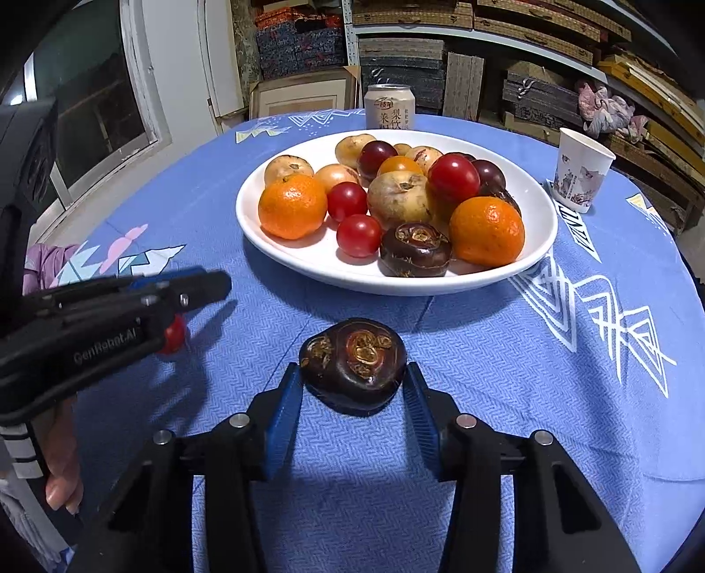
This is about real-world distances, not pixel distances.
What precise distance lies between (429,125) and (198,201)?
0.371 meters

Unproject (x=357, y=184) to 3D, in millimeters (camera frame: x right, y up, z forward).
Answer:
(2, 82, 181)

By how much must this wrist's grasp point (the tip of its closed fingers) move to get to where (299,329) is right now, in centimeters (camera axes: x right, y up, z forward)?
(-3.2, 2.1, 2.1)

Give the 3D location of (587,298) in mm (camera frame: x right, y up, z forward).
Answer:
(168, 2, 143)

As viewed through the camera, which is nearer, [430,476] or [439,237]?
[430,476]

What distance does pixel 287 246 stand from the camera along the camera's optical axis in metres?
0.178

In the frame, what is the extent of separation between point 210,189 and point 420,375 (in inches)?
12.94

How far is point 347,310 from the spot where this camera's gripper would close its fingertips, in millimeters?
41

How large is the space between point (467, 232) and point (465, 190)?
2.8 cm

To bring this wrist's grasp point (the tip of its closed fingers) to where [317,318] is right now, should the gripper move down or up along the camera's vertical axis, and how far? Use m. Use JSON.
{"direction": "up", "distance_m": 0.026}

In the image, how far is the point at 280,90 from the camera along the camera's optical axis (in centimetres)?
106.1

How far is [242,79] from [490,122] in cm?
133.7

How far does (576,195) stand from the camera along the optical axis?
0.682 ft

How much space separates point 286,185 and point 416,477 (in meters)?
0.176

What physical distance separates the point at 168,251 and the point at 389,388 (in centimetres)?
23.7

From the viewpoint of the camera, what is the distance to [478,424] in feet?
0.233

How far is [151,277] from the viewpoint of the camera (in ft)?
0.408

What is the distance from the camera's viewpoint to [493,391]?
0.117 metres

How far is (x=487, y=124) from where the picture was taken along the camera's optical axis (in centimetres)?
91.1

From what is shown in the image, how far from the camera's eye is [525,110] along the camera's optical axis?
2.500ft

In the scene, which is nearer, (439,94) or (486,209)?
(486,209)

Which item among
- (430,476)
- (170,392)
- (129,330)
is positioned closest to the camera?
(129,330)

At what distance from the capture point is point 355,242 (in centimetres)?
15.7

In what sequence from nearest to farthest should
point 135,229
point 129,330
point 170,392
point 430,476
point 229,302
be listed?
point 129,330
point 430,476
point 170,392
point 229,302
point 135,229

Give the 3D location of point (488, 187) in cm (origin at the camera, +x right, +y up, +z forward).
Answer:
(9.2, 7.7, 15.9)

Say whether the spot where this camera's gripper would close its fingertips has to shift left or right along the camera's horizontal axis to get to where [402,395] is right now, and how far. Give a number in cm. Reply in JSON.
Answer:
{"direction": "right", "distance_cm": 2.2}
